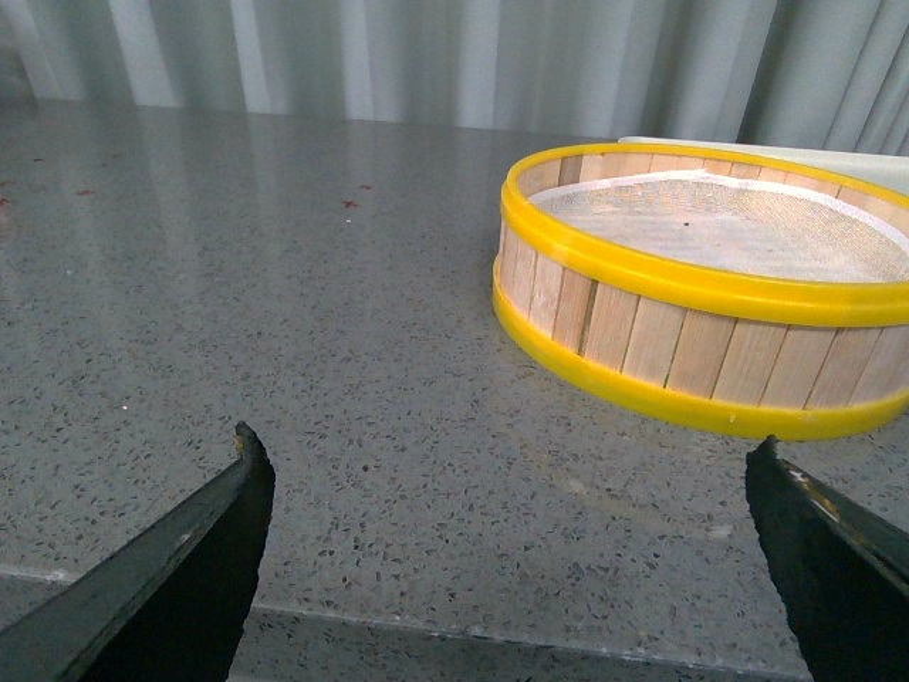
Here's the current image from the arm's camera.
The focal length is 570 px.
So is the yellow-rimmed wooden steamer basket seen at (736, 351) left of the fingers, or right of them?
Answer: right
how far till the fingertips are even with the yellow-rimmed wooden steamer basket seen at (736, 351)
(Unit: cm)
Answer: 10.3cm
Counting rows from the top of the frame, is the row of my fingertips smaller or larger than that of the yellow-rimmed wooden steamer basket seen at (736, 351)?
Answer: larger
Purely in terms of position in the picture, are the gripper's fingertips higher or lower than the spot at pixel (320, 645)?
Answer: higher
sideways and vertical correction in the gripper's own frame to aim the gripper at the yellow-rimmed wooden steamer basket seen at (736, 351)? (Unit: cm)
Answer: right by 9.6cm and down by 3.6cm
